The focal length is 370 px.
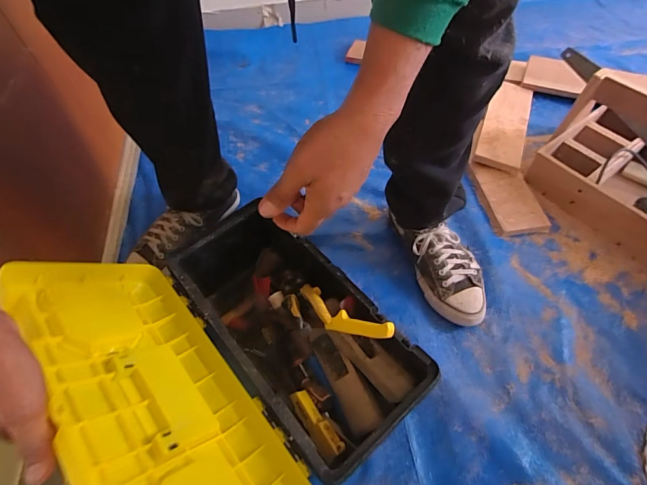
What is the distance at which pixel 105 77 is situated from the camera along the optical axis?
0.462m

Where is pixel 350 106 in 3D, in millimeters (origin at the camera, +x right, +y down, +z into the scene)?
(23, -118, 322)

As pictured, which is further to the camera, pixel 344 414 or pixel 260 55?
pixel 260 55

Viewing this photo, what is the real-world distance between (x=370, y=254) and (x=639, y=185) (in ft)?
1.924

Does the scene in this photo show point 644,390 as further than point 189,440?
Yes

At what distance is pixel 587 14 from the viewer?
1207 millimetres

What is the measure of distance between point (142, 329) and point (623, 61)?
54.31 inches

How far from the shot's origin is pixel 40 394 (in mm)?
316

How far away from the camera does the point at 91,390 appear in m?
0.402

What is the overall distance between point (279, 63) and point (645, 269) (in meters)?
1.021

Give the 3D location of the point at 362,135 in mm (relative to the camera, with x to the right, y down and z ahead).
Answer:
(35, -95, 328)

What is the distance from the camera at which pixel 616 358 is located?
59.5cm

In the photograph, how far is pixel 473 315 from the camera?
0.618m

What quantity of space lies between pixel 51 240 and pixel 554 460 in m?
0.896

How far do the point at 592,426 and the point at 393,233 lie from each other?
1.453 feet

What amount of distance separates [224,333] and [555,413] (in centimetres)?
50.8

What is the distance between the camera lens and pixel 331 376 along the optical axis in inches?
22.24

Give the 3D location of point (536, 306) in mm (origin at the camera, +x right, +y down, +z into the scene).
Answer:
(375, 113, 648)

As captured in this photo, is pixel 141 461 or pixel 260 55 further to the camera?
pixel 260 55

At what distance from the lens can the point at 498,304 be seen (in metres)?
0.661

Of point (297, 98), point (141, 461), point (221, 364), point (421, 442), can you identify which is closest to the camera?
point (141, 461)

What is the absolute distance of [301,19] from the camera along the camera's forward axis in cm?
114.4

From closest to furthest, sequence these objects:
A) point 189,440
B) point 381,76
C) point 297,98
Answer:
1. point 381,76
2. point 189,440
3. point 297,98
